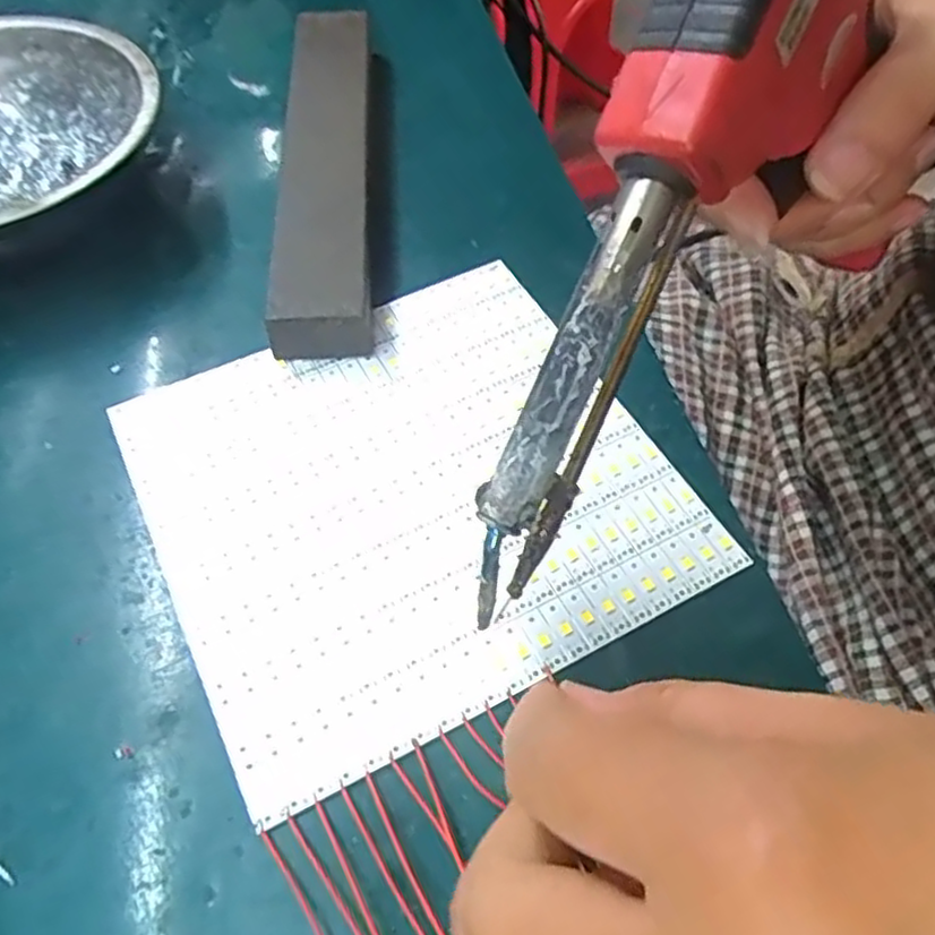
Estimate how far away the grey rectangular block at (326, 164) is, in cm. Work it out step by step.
Edge pixels: (313, 12), (320, 358)
Real span ≈ 13.2 cm
Span in the image = √((320 − 313)² + (358 − 12)²) = 346 px
Focal length ≈ 780 px
Distance = focal length × real span / span in the image = 780 × 13.2 / 346 = 29.8 cm
